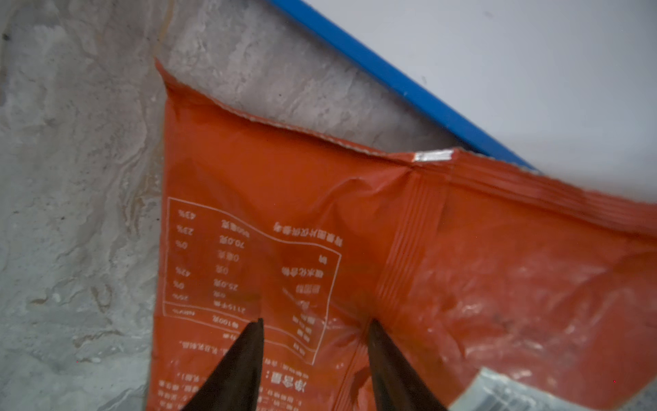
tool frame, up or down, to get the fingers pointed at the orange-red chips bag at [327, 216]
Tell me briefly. Move the gripper up.
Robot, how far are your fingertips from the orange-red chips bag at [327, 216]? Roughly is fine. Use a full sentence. Measured from the fingertips, the orange-red chips bag at [327, 216] is 5 cm away.
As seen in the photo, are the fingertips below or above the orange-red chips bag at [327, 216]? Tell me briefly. The fingertips appear below the orange-red chips bag at [327, 216] in the photo.
